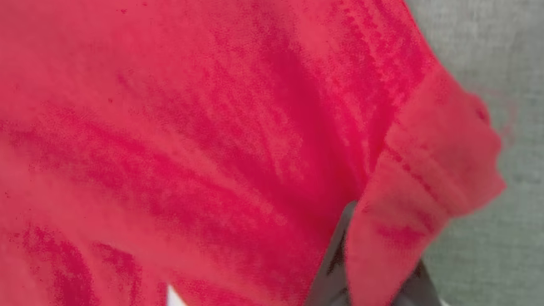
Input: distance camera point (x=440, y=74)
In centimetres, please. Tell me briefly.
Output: Point (x=440, y=74) lies at roughly 10.9 cm from the camera.
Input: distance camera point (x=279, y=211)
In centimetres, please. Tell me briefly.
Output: Point (x=279, y=211) lies at roughly 12.6 cm from the camera.
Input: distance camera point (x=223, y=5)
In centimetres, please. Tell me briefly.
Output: Point (x=223, y=5) lies at roughly 13.0 cm from the camera.
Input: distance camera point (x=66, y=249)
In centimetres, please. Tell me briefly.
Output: Point (x=66, y=249) lies at roughly 15.7 cm from the camera.
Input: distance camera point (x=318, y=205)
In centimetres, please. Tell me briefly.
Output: Point (x=318, y=205) lies at roughly 12.2 cm from the camera.
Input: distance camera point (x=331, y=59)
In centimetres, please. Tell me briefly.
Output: Point (x=331, y=59) lies at roughly 11.8 cm from the camera.
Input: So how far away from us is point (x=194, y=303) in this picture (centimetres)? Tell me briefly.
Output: The z-distance from the camera to point (x=194, y=303) is 13.9 cm.
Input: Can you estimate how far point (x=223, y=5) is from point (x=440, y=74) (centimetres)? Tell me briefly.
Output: The actual distance between point (x=440, y=74) and point (x=223, y=5) is close to 6.7 cm.
